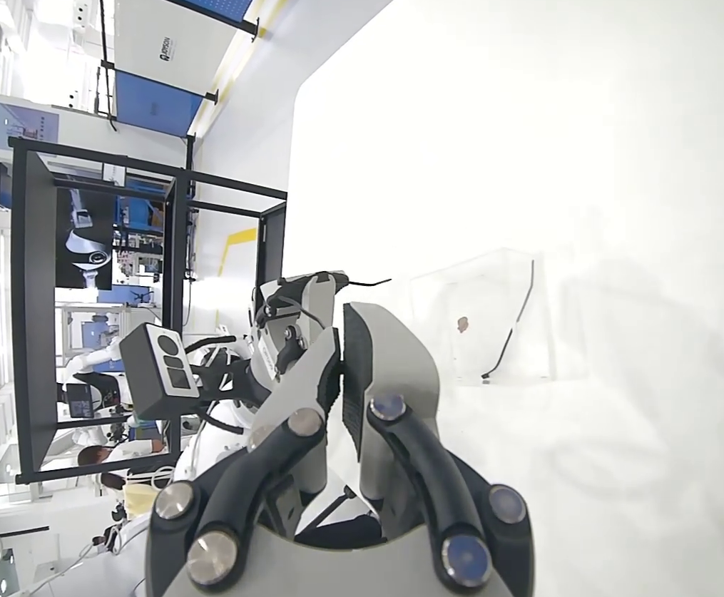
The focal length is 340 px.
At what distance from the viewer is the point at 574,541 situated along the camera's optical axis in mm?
221

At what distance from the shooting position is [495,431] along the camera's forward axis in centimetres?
27.5

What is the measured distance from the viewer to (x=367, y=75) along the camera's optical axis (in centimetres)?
44.2

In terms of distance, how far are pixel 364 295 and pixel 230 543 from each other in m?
0.372

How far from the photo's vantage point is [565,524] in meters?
0.227

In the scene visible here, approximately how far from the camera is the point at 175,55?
261.1cm

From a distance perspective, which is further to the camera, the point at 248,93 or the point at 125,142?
the point at 125,142

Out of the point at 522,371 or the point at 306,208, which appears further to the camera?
the point at 306,208

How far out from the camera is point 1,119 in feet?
7.760

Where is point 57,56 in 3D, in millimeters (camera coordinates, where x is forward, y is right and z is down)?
(3616, -3506, -2791)

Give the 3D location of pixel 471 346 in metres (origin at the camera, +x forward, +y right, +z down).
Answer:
(0.298, 0.092, 0.043)

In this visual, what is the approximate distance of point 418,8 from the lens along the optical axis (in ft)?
1.207

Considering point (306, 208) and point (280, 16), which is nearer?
point (306, 208)

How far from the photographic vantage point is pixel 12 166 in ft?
2.153

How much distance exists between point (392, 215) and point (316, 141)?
246mm

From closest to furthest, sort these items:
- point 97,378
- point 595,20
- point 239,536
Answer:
1. point 239,536
2. point 595,20
3. point 97,378

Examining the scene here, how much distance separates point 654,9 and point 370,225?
300mm

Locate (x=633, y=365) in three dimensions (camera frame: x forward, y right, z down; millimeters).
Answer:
(202, 162, 41)

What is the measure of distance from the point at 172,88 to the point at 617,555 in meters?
3.869

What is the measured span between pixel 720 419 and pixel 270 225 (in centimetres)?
117.0

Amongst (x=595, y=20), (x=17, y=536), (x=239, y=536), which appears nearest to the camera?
(x=239, y=536)

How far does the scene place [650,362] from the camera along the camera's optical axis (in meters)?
0.195

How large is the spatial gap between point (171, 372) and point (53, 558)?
4.944m
